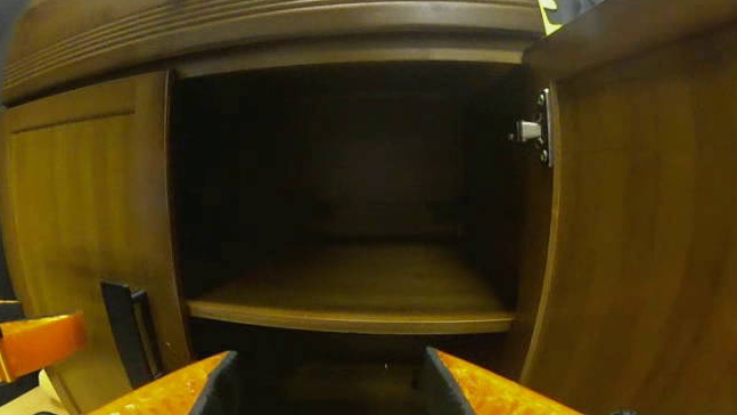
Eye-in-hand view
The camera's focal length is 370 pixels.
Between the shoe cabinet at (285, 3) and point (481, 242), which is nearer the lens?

The shoe cabinet at (285, 3)

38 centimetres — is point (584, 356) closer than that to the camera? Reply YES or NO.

YES

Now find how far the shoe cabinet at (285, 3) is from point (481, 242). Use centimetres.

35.2 centimetres

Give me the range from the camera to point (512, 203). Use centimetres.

29.4 centimetres

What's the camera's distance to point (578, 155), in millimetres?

180 millimetres

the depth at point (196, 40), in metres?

0.227 metres

